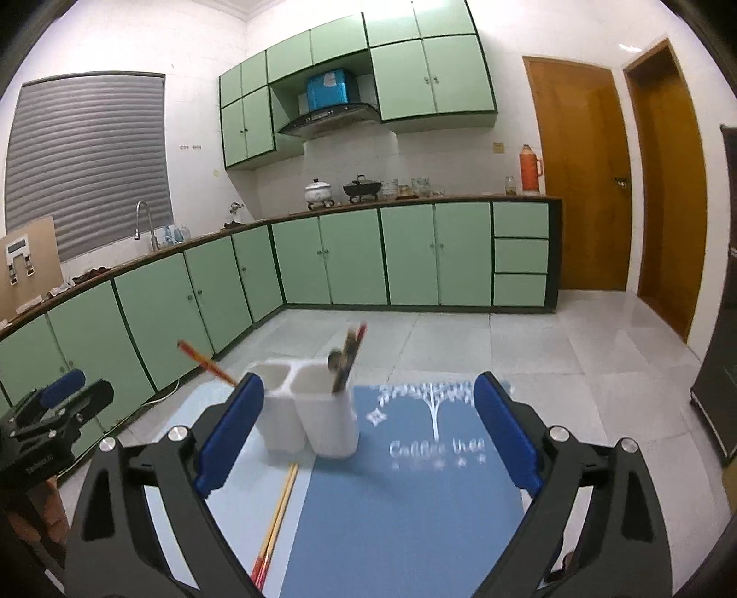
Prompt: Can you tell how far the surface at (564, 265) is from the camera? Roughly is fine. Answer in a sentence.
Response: The scene depth at the surface at (564, 265) is 1963 mm.

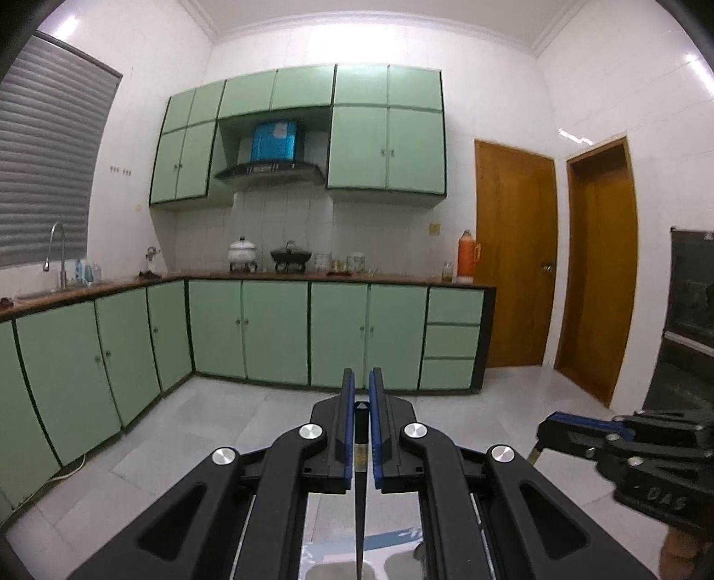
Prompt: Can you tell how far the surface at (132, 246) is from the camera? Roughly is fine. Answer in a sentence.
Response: The scene depth at the surface at (132, 246) is 1686 mm.

